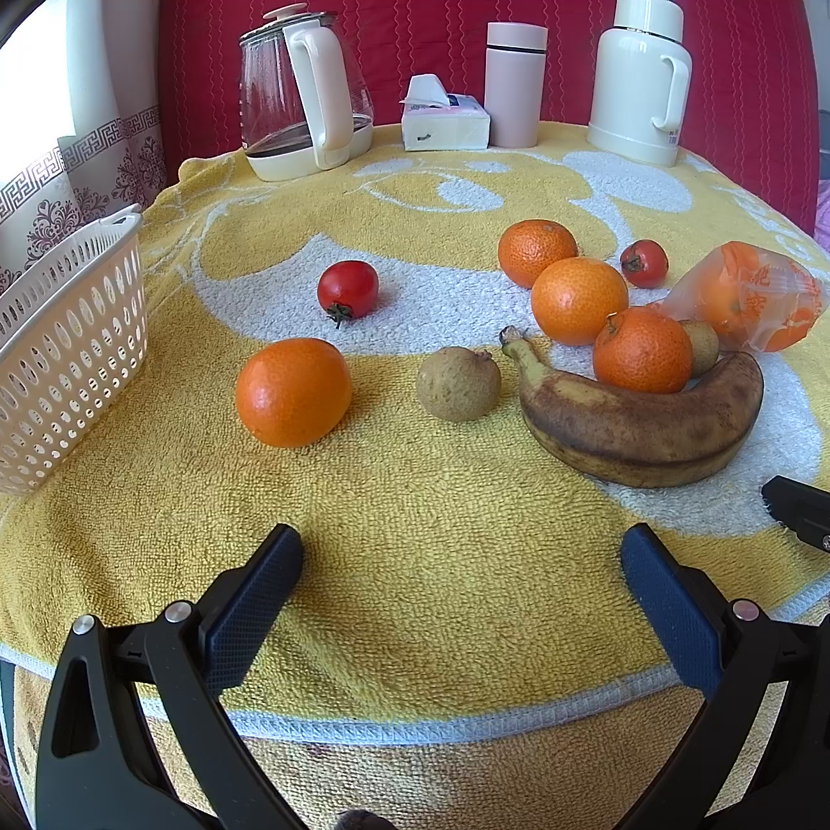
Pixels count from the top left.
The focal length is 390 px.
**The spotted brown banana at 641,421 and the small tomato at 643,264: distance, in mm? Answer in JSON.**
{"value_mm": 119}

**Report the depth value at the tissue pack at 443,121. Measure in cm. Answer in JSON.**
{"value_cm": 32.7}

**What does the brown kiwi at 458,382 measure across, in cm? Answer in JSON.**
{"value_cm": 2.9}

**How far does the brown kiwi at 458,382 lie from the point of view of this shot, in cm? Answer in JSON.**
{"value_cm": 12.5}

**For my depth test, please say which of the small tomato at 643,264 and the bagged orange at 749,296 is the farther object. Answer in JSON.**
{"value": "small tomato"}

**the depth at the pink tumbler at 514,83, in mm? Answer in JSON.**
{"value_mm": 302}

